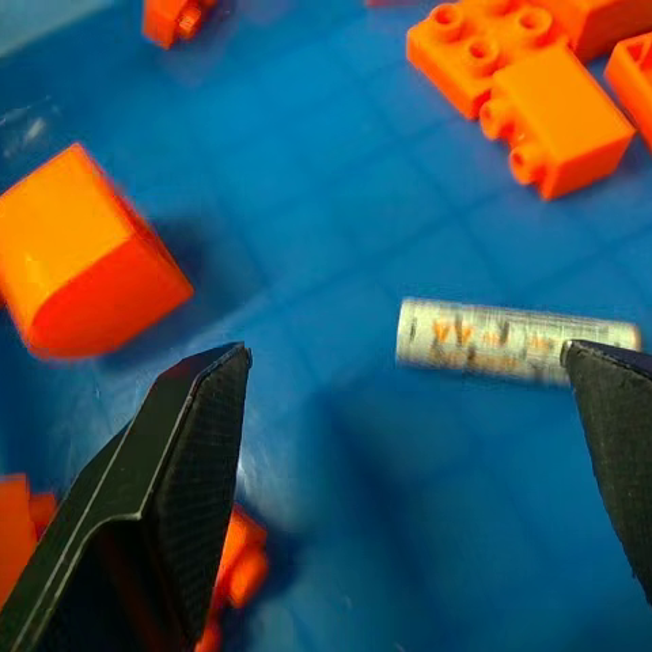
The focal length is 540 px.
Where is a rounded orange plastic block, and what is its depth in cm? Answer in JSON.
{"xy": [75, 260], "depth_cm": 11.2}
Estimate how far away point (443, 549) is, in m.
0.107
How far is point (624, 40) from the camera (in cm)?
14.4
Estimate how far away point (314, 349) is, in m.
0.128
